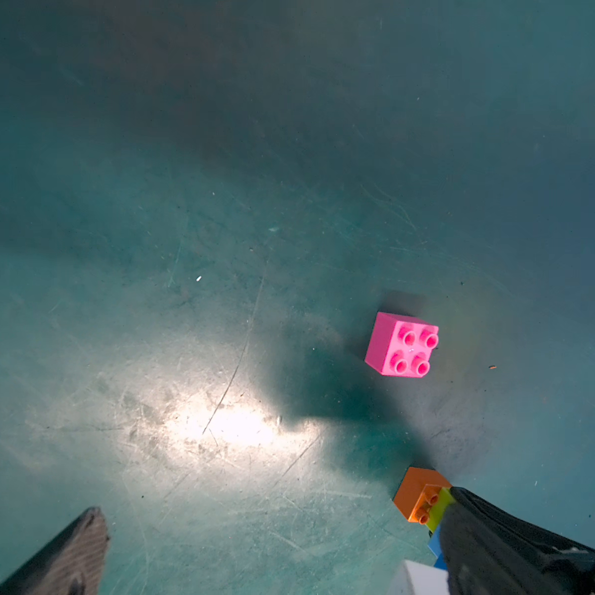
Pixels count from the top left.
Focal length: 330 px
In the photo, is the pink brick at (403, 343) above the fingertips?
yes
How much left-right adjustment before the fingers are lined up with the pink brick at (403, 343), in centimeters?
7.5 centimeters right
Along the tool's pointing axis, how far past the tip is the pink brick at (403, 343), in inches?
4.0 inches
